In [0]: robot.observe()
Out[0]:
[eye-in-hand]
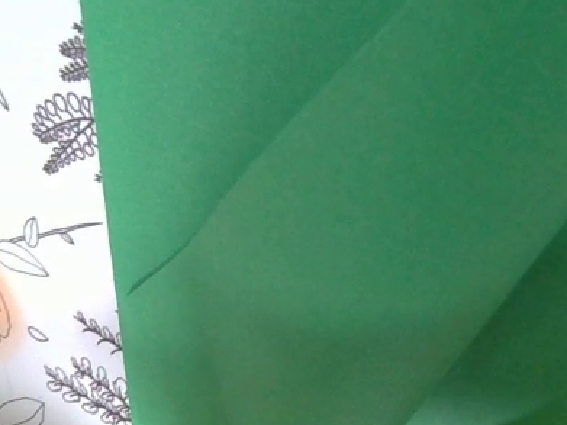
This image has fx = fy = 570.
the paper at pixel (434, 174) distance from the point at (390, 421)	40 mm.
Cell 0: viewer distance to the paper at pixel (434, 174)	65 mm.
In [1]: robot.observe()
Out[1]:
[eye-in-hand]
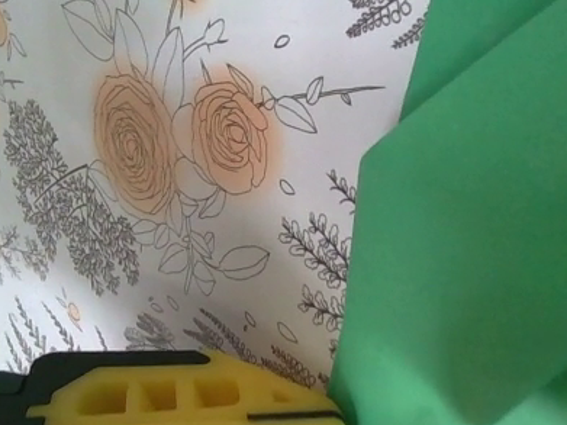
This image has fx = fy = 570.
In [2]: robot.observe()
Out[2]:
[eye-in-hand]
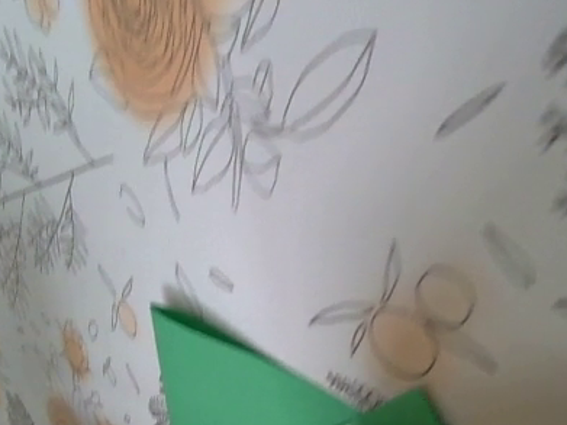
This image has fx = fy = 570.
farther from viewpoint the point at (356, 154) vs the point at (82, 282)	The point at (82, 282).
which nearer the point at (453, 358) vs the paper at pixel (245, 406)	The point at (453, 358).
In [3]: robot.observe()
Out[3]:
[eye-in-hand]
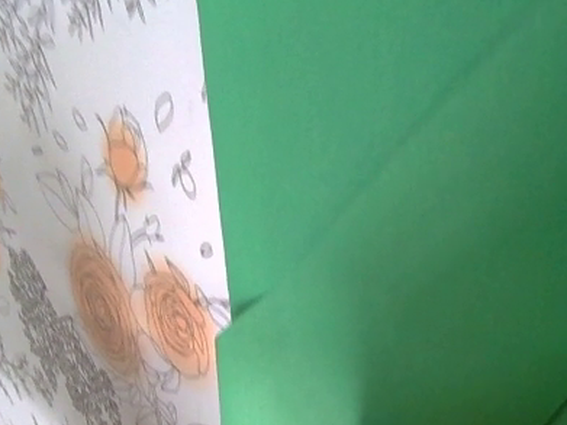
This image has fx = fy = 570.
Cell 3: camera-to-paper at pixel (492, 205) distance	62 mm.
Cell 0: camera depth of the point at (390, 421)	82 mm.
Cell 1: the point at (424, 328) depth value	102 mm.
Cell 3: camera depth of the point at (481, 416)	68 mm.
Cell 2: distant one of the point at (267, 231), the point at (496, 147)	The point at (267, 231).
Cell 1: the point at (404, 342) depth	106 mm.
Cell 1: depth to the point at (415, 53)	96 mm.
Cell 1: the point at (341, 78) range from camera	108 mm.
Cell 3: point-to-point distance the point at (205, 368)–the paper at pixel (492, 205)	85 mm.
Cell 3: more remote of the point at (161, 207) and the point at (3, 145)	The point at (3, 145).
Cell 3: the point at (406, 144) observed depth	69 mm.
